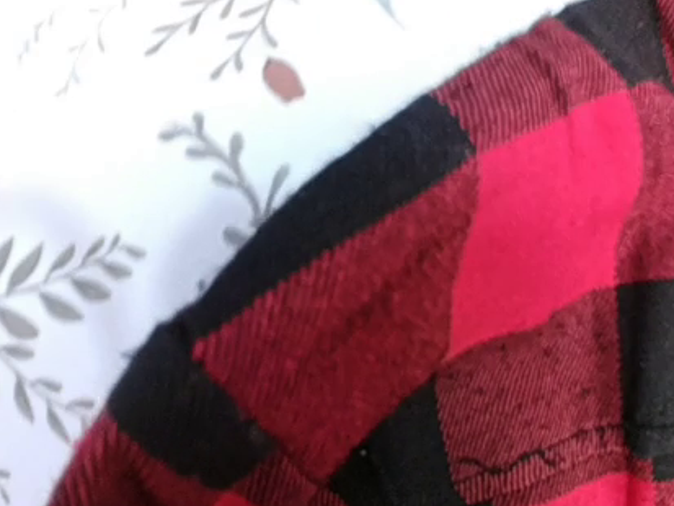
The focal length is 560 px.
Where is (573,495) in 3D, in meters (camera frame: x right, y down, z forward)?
(0.046, 0.047, 0.095)

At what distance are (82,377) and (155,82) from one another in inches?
2.28

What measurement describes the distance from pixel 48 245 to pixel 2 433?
0.039 m

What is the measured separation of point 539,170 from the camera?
3.84 inches

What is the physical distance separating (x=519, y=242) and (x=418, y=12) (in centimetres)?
5.1

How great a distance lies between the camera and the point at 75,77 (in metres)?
0.102

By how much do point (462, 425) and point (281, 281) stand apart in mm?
42

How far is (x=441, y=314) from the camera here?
0.318 feet

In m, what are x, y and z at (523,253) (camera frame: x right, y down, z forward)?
(0.034, 0.000, 0.098)

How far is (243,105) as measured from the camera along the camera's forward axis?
0.103m

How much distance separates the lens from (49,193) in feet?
0.325

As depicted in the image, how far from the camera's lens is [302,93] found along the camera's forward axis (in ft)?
0.340

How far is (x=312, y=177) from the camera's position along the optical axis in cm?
10.2

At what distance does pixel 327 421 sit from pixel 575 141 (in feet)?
0.229

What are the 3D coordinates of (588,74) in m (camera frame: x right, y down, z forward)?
(0.051, -0.037, 0.102)

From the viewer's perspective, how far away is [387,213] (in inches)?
3.73

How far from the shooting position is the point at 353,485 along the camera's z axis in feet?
0.314
